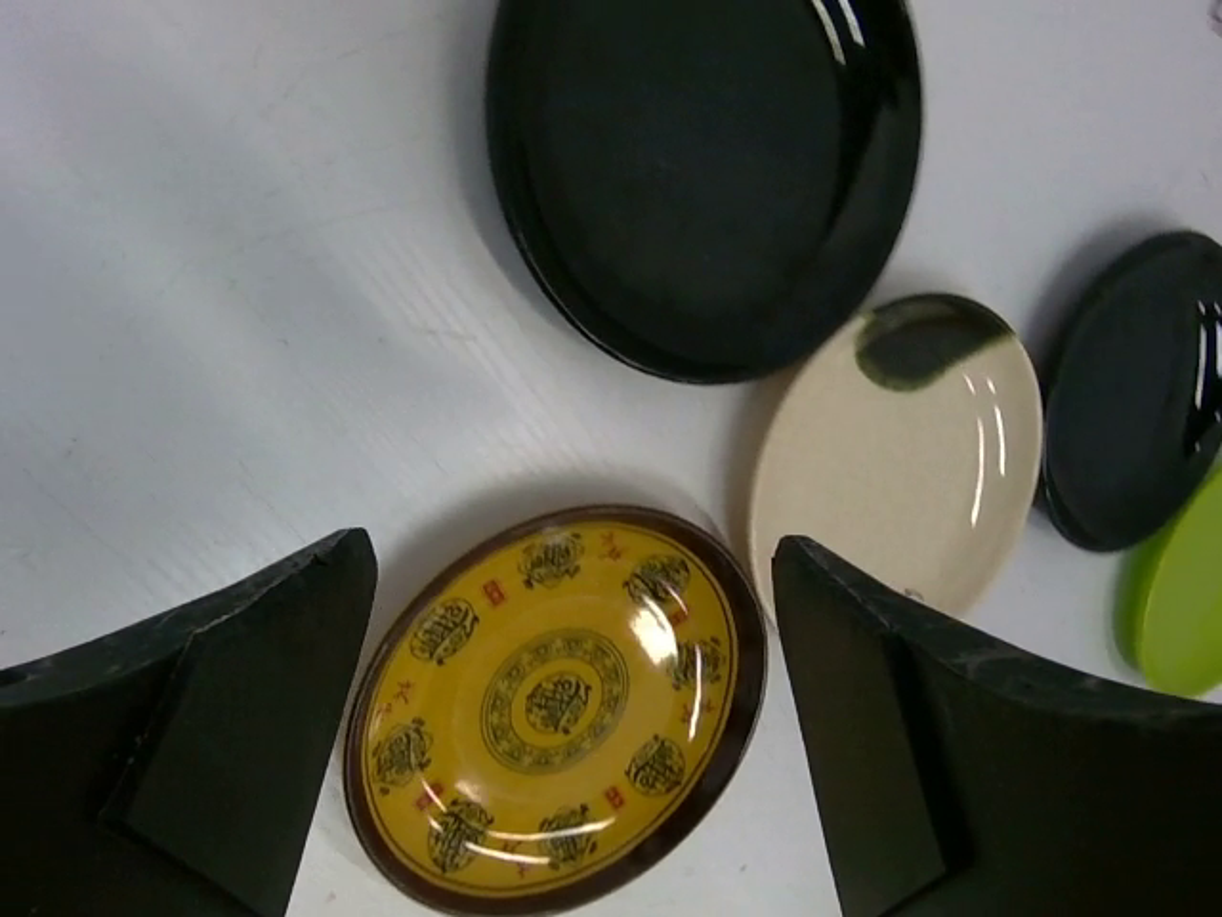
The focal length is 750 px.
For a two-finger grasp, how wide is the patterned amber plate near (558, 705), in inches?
5.9
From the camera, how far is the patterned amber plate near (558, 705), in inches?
10.2
